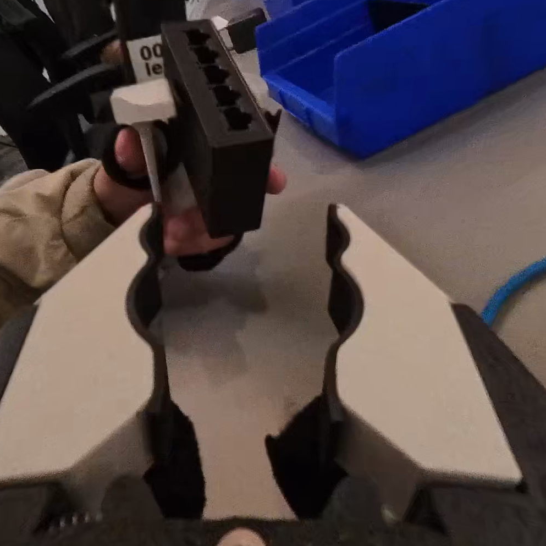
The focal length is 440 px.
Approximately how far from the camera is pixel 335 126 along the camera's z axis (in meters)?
0.374

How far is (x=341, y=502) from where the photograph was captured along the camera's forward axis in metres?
0.060

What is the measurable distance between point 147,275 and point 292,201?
1.014ft

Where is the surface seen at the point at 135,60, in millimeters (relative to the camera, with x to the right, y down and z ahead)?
(-93, -144, 284)

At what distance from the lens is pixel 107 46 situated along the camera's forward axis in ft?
4.787

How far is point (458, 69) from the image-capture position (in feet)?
1.248

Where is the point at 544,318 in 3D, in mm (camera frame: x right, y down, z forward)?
(138, 21, 238)

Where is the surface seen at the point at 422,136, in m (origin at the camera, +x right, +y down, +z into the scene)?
(0.134, -0.126, 0.404)

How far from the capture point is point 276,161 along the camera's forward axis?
46.3 centimetres

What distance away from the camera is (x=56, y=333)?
0.273 feet

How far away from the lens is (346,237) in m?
0.116

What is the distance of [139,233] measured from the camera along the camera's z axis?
112mm

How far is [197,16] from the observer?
3.723ft
